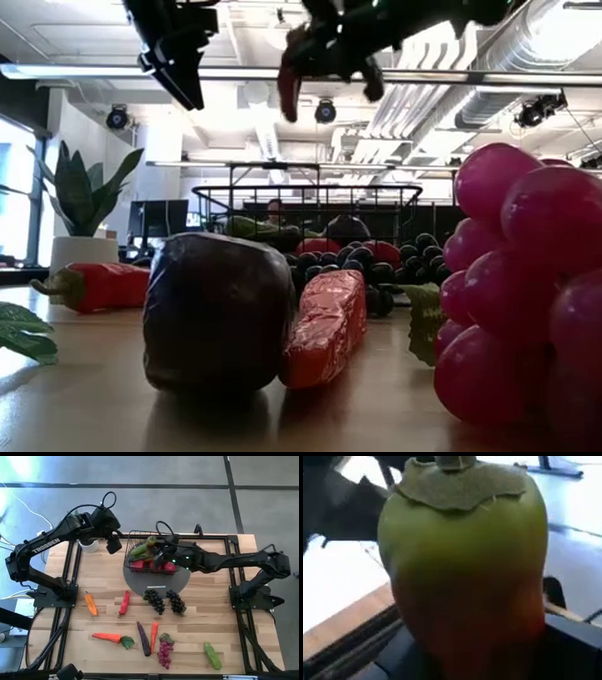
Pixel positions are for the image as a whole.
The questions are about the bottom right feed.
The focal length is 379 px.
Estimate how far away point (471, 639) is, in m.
0.077
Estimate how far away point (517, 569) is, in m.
0.072
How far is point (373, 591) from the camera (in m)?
0.762
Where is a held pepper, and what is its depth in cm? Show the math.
Position in the image: (470, 588)
Edges: (389, 574), (542, 570)
Size in the image = √((542 − 389)² + (574 − 570)²) = 153 px
Real size ≈ 3.1 cm
Depth = focal length × real size ÷ size in the image = 379 × 3.1 ÷ 153 = 7.7 cm
